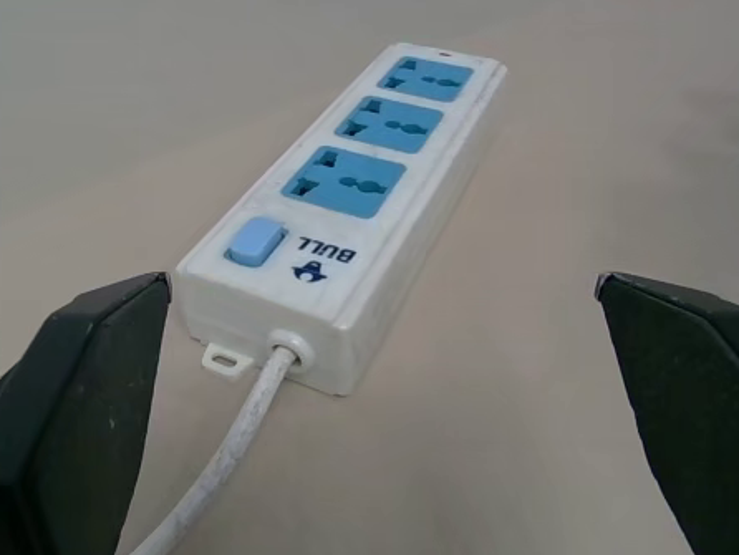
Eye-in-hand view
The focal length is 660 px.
Along the optical axis, the spot at <80, 141> is offset behind the spot at <494, 444> by 0.106 metres.
The Euclidean distance from the spot at <494, 444> to the spot at <383, 241> measures 0.066 metres.
Relative to the camera, the spot at <577, 55> sits at a depth of 0.368 metres.
The 3D distance between the spot at <577, 55> and the spot at <391, 373> comes to 0.248 metres.
Going straight from the spot at <80, 141> to the spot at <539, 502> covers 0.248 metres.
Of the spot at <539, 502> and the spot at <444, 115>, the one nearer the lens is the spot at <539, 502>.
